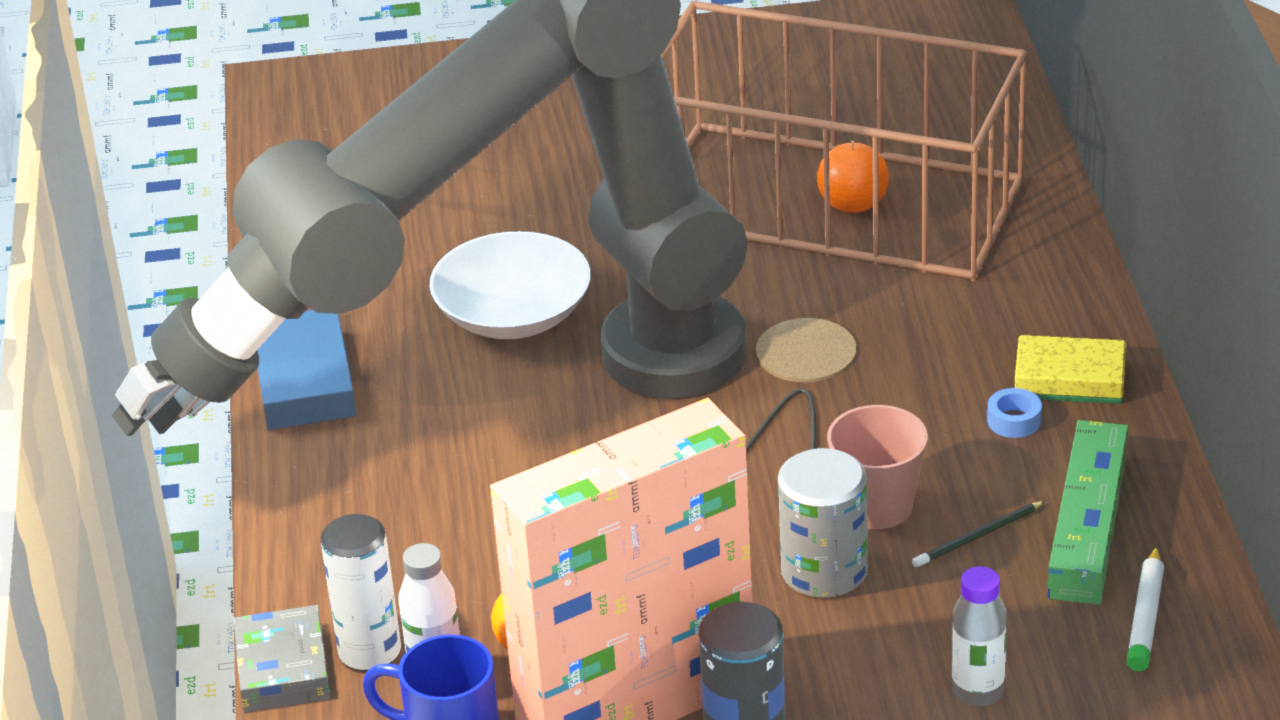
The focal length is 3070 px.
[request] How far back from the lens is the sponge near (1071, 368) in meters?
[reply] 2.79 meters
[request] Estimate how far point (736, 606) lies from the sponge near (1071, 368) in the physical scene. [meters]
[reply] 0.52 meters
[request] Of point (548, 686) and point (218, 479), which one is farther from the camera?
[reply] point (218, 479)
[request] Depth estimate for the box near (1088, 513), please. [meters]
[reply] 2.62 meters
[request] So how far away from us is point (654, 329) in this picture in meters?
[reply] 2.82 meters
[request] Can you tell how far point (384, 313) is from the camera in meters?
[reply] 2.96 meters
